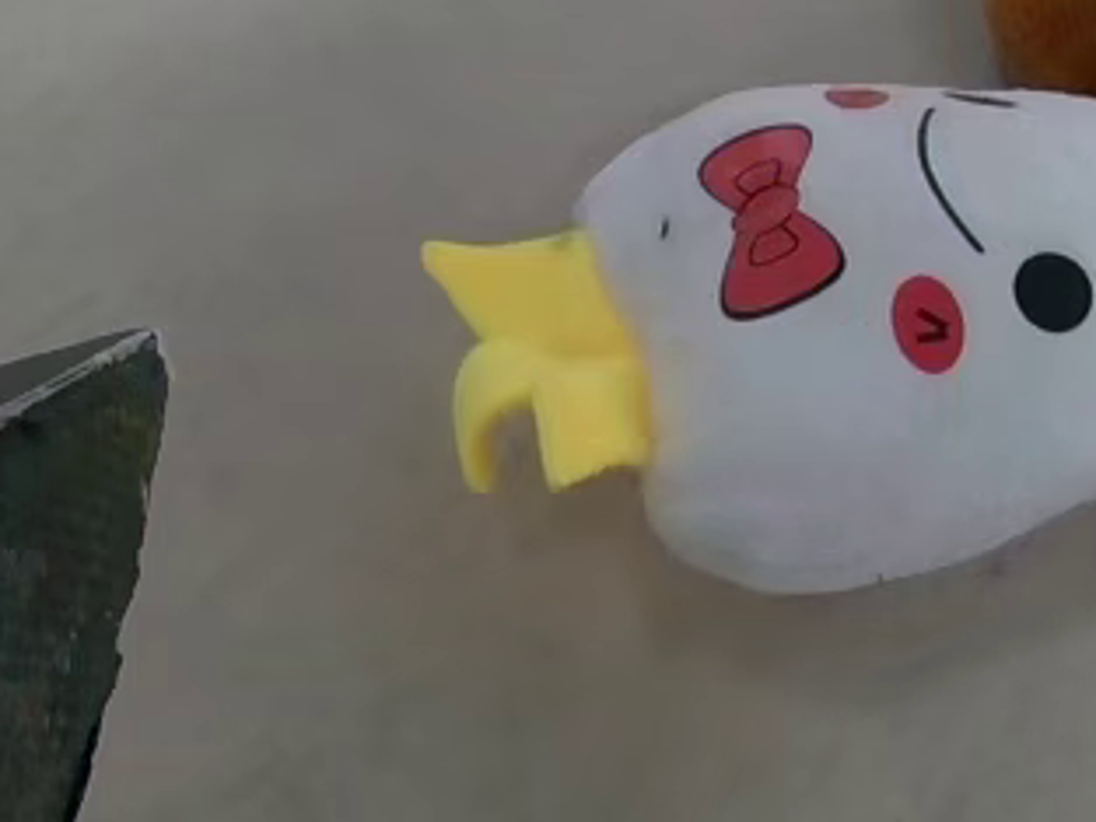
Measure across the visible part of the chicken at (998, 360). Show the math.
Actual span: about 5.2 cm
Edge pixels: (881, 88), (1063, 512)
Span in the image = sqrt((1063 - 881)^2 + (512 - 88)^2) = 461 px
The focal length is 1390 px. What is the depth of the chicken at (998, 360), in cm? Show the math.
Distance = focal length * actual span / span in the image = 1390 * 5.2 / 461 = 15.7 cm
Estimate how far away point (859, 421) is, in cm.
14.3
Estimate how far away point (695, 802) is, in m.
0.151
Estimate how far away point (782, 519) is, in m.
0.145
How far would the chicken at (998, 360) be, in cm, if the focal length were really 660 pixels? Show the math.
Distance = focal length * actual span / span in the image = 660 * 5.2 / 461 = 7.4 cm
